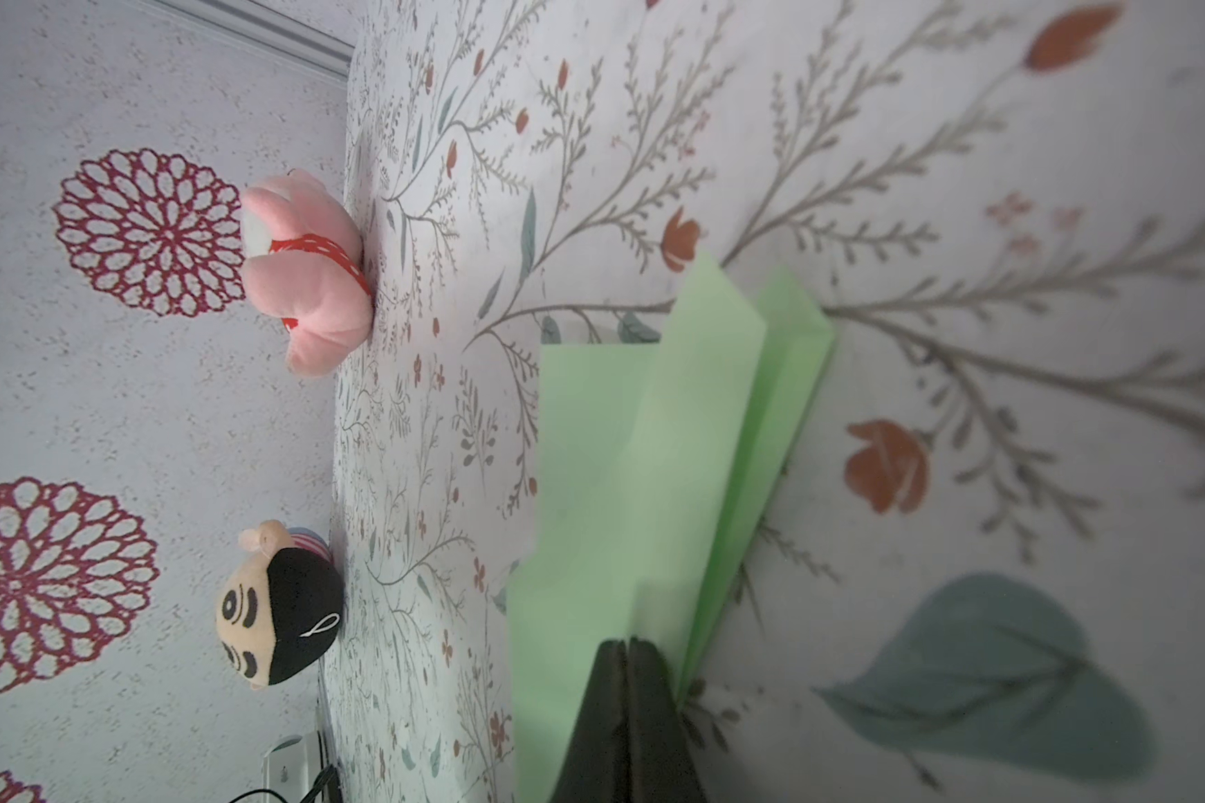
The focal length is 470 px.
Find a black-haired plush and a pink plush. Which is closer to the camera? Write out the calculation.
Black-haired plush: pixel (281, 600), depth: about 42.3 cm
Pink plush: pixel (304, 281), depth: about 32.2 cm
Compare the depths: 32.2 < 42.3
Closer to the camera: pink plush
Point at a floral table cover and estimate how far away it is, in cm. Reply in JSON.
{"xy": [1004, 647], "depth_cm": 5.2}
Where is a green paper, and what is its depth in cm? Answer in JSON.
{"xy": [649, 416], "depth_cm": 9.6}
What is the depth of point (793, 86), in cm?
7.4
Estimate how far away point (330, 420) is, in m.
0.632
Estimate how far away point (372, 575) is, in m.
0.349
